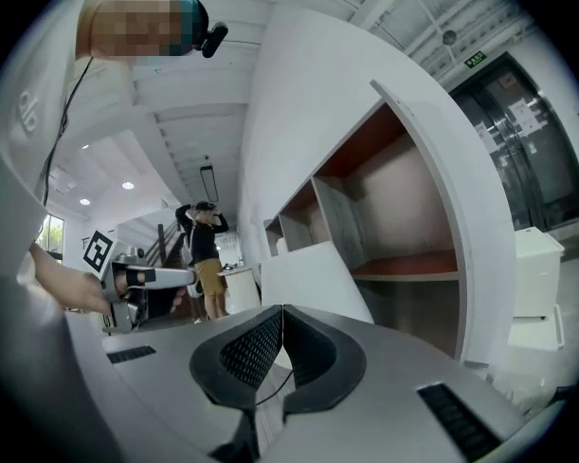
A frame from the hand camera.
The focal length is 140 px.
- At which pixel can you see a person, and how far away, in cm?
- (205,255), 156.9 centimeters
- How far back from the lens is pixel (384,219)? Answer in cm.
- ~33.8 centimeters
- I'm trying to tell which is farther from the camera, pixel (384,322) or pixel (300,244).
- pixel (300,244)
